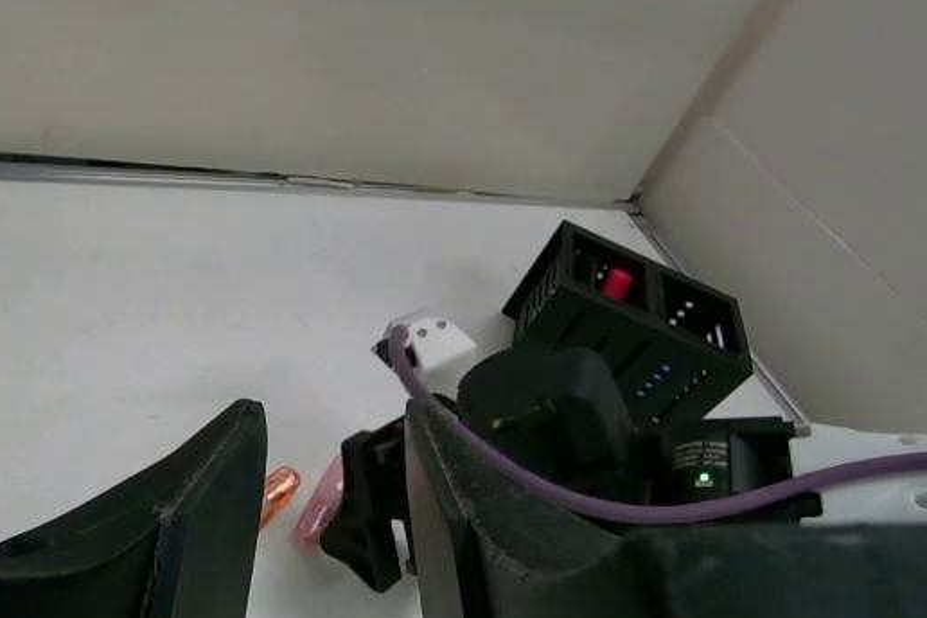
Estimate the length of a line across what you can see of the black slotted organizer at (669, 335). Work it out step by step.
Real size ≈ 20.6 cm
Edge pixels: (536, 261), (730, 391)
Apparent size = √((730 - 536)² + (391 - 261)²) = 234 px
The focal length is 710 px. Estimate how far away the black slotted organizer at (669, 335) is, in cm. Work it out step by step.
Depth = focal length · real size / apparent size = 710 · 20.6 / 234 = 62.5 cm
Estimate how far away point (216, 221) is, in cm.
69.9
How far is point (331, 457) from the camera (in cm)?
55.7
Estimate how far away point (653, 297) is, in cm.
62.9
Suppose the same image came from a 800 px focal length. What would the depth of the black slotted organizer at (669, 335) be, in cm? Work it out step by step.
Depth = focal length · real size / apparent size = 800 · 20.6 / 234 = 70.4 cm
